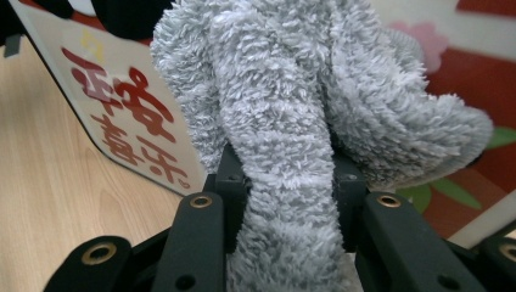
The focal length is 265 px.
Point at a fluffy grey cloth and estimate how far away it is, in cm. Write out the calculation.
Position in the image: (304, 103)
Edge pixels: (195, 145), (484, 145)
Apparent size = 484 − 195 = 289 px
Physical size ≈ 9.2 cm
Depth = focal length × physical size / apparent size = 265 × 9.2 / 289 = 8.4 cm
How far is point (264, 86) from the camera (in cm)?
7.7
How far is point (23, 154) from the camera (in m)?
0.298
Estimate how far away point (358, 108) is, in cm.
7.5
